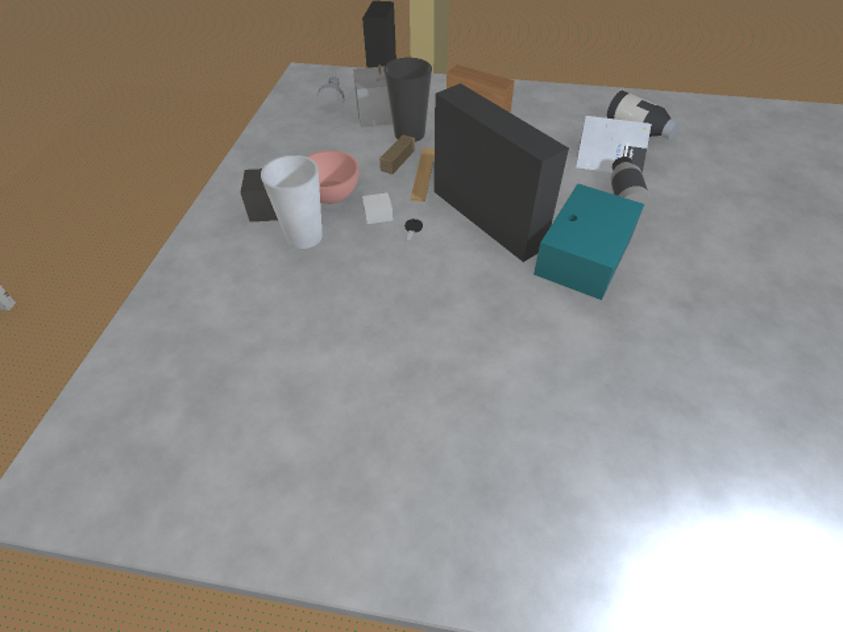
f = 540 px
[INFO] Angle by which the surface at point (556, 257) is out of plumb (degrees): 0
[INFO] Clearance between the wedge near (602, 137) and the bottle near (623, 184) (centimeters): 1
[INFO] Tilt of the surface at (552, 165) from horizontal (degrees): 89
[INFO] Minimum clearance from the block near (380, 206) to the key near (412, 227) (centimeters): 2
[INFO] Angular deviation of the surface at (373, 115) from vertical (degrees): 0
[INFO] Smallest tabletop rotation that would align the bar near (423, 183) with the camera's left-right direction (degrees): 82
